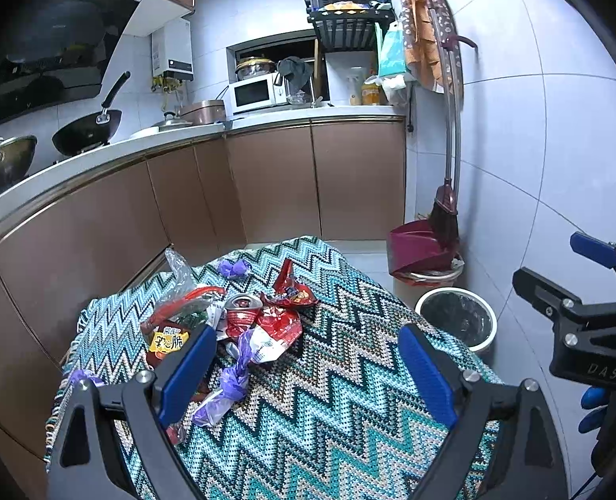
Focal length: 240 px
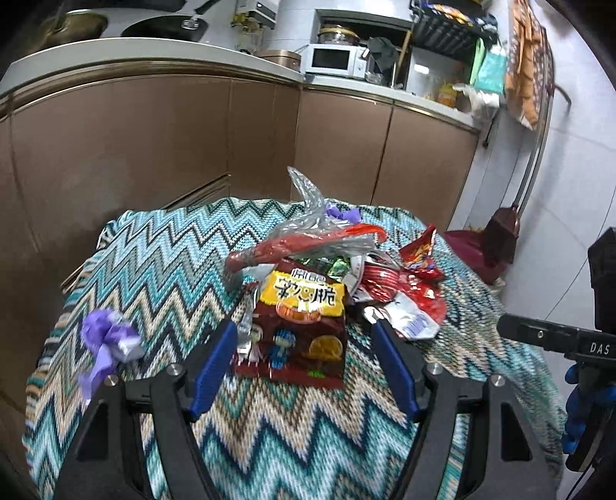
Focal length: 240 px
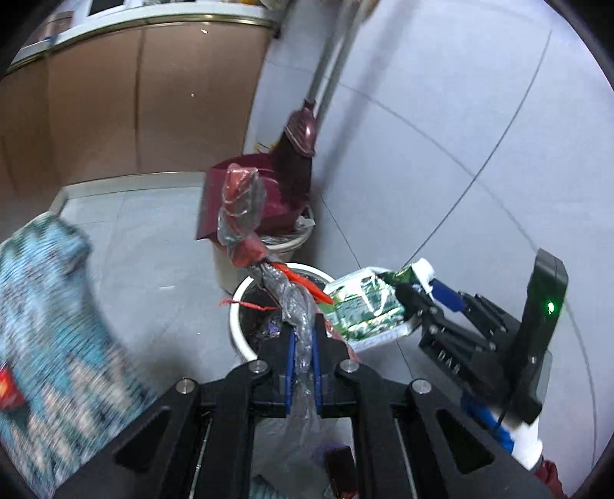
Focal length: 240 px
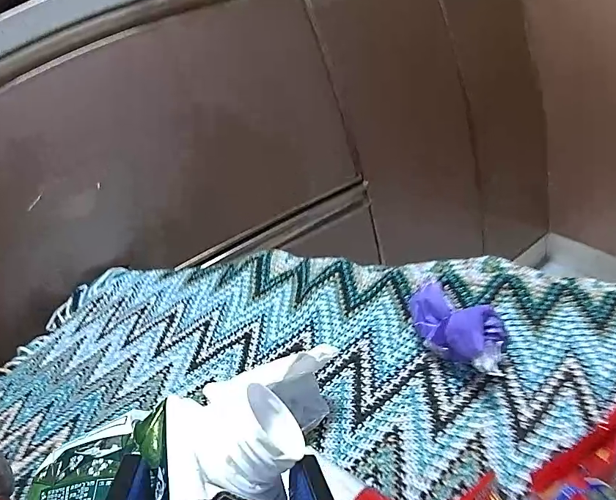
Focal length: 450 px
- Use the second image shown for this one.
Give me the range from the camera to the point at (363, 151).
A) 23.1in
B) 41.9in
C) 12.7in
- B
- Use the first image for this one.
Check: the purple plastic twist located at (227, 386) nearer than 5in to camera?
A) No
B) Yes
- A
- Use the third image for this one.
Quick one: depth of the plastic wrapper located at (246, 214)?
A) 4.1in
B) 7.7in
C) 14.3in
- A
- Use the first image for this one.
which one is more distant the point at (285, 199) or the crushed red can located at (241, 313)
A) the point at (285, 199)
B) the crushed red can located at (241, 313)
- A
